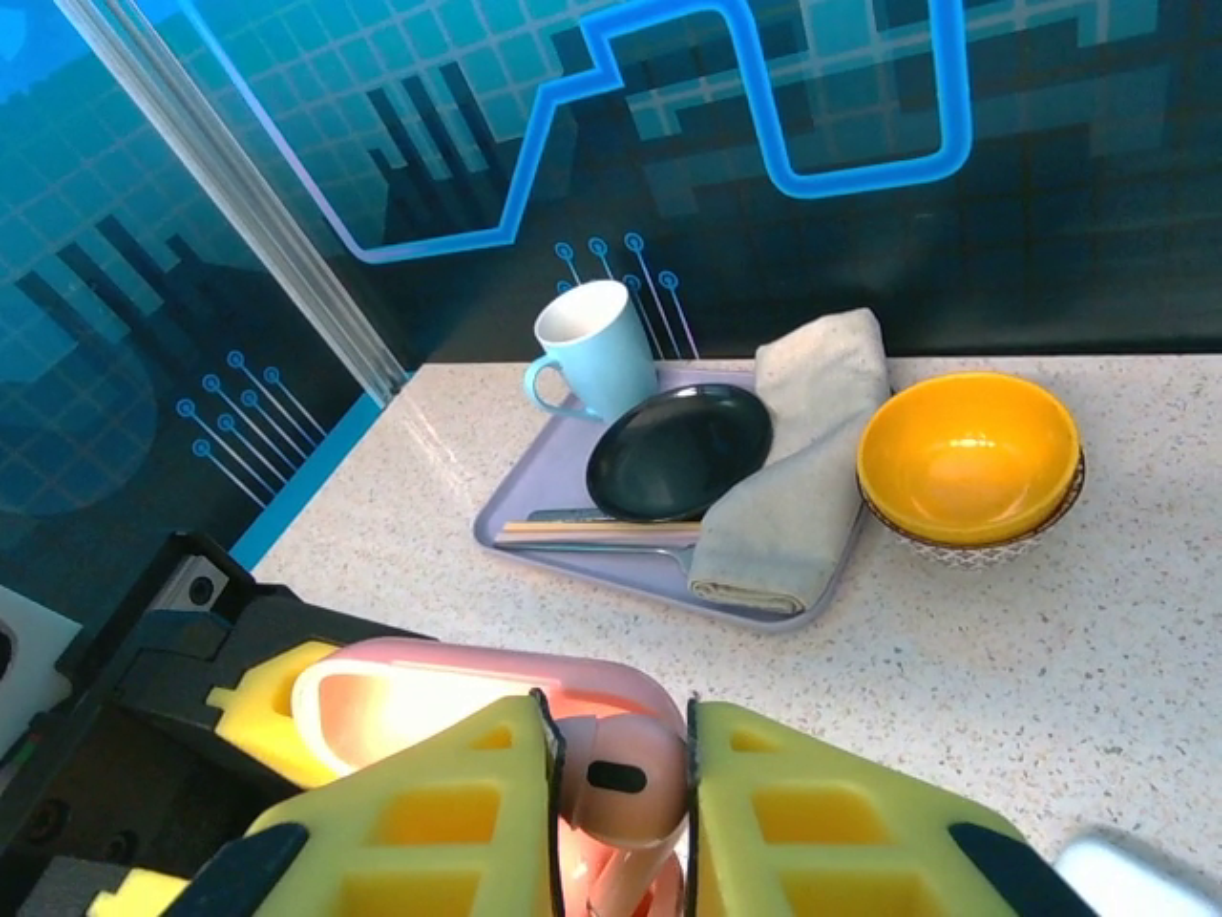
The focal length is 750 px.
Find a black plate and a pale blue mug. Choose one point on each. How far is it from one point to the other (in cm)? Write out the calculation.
Black plate: pixel (669, 459), depth: about 58.4 cm
Pale blue mug: pixel (592, 335), depth: about 58.1 cm
Difference across the image: about 11.3 cm
Depth difference = 58.4 - 58.1 = 0.3 cm
Straight-line distance = sqrt(difference across the image^2 + depth difference^2) = sqrt(11.3^2 + 0.3^2) = 11.3 cm
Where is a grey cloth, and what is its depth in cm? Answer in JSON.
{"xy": [774, 535], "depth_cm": 46.7}
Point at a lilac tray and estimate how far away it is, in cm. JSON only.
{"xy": [545, 478], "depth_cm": 64.2}
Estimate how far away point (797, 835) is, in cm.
7.1
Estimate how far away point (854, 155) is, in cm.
49.1
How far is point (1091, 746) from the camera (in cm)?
35.2
